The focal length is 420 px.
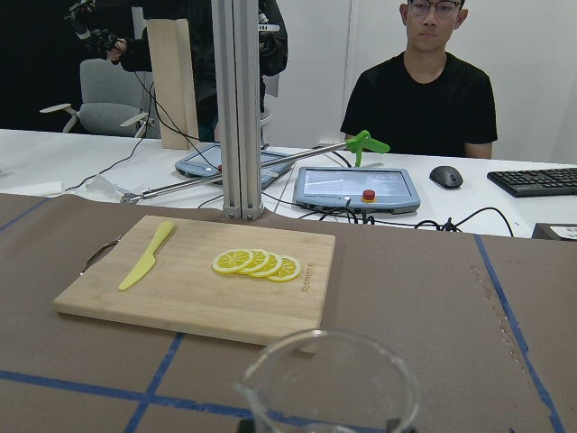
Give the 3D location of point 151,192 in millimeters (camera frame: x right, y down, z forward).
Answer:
(-337, -55, 1016)

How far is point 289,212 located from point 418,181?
417 millimetres

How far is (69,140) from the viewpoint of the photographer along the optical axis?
1.476 meters

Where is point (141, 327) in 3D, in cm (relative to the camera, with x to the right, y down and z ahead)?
(-17.8, 13.6, 50.3)

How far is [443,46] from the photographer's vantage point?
1.338 m

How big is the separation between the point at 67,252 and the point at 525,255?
2.347ft

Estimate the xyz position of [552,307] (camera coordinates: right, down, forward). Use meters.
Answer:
(0.344, 0.121, 0.545)

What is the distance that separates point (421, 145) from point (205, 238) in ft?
3.323

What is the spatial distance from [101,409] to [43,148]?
1250 mm

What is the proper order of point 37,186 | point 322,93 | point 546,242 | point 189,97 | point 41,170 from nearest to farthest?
1. point 546,242
2. point 37,186
3. point 41,170
4. point 189,97
5. point 322,93

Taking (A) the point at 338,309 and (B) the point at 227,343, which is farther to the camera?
(A) the point at 338,309

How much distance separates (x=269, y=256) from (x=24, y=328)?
31.3 centimetres

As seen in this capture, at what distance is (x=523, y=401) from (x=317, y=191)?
691mm

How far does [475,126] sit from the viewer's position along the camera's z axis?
1.382 meters

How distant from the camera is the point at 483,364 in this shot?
0.459 metres

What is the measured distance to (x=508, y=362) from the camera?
1.516ft

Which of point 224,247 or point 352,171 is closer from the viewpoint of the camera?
point 224,247

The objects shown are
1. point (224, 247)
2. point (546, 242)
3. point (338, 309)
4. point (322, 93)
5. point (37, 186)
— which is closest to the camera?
point (338, 309)

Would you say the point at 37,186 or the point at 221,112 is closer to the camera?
the point at 221,112

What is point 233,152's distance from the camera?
0.681 meters

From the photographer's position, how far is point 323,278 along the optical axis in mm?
567

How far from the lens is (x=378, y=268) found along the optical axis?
0.619 meters

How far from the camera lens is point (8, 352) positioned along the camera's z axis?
0.465 meters
